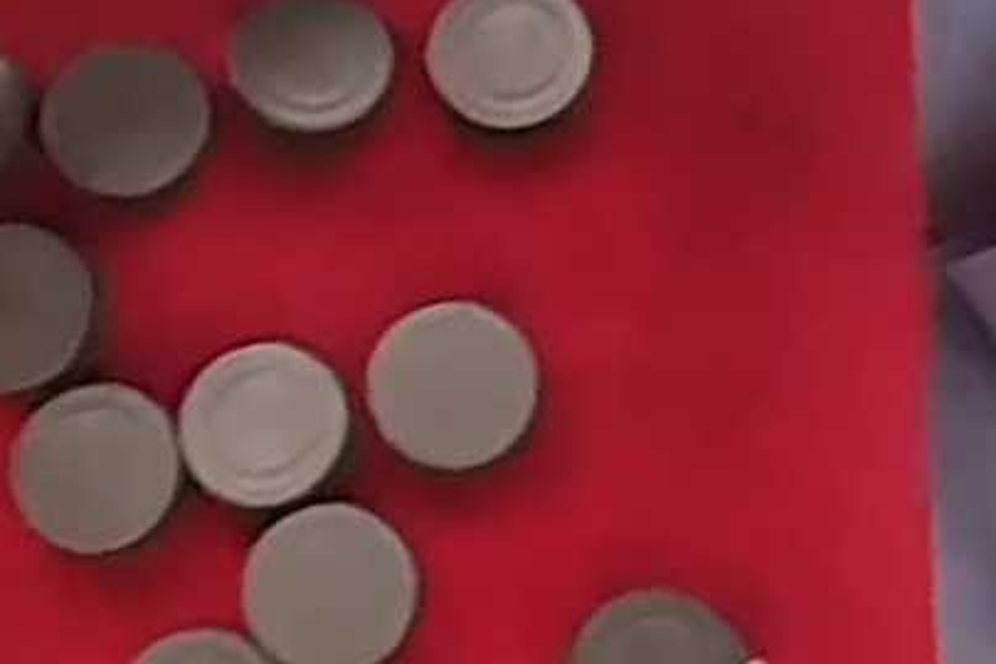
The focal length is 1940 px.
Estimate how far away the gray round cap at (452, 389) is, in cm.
38.3
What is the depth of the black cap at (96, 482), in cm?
38.0
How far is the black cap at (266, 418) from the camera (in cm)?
38.0
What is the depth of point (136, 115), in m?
0.395
